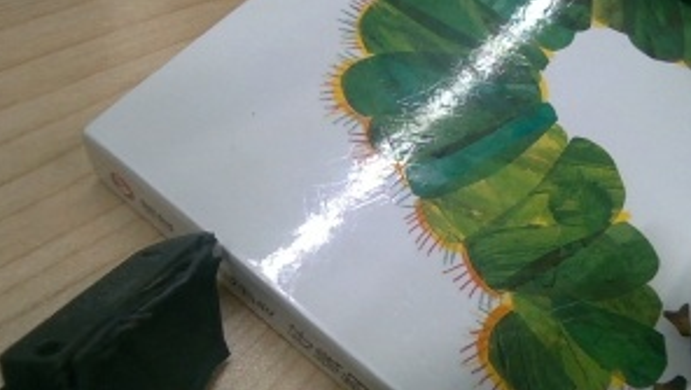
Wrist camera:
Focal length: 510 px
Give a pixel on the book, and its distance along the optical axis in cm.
[292, 155], 9.1 centimeters
